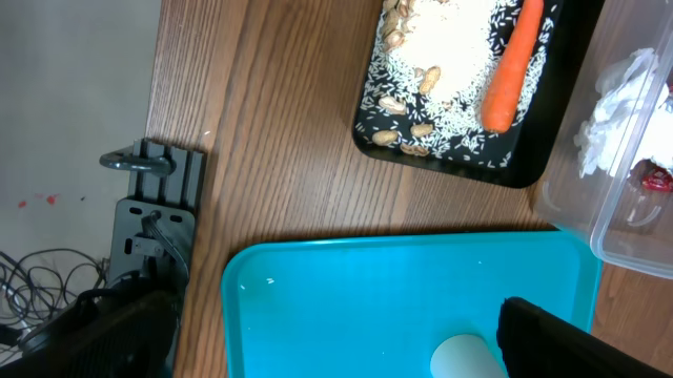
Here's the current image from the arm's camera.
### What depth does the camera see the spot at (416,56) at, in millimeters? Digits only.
316

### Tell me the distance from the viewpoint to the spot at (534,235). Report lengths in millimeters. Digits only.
371

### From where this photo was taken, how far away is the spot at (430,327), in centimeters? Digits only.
39.1

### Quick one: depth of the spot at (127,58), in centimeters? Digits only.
102.0

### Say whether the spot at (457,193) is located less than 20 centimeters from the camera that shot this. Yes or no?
no

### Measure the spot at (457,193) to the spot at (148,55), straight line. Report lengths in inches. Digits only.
41.2

